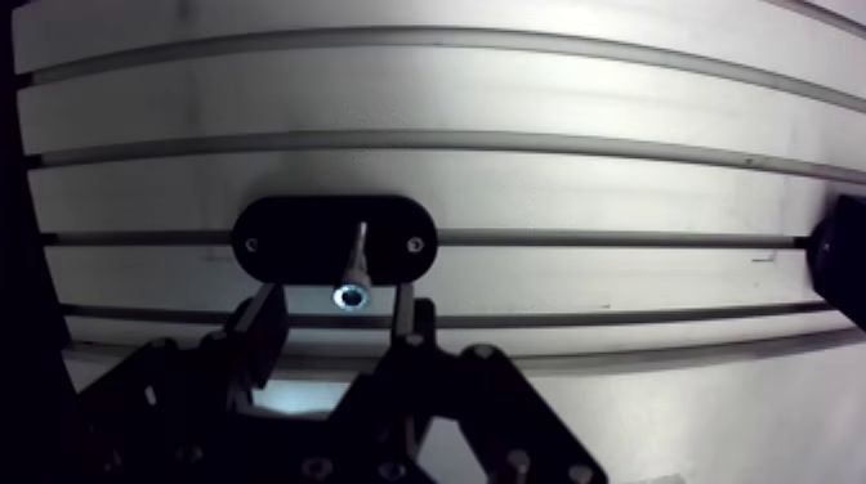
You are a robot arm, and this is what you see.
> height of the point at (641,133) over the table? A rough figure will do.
0 cm.
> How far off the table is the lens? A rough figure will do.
23 cm.
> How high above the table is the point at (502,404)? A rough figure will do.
15 cm.
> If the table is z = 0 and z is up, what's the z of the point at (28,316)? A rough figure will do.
2 cm.
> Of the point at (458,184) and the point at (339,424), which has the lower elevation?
The point at (458,184).
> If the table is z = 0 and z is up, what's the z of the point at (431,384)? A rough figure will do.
13 cm.
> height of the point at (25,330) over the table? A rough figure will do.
2 cm.
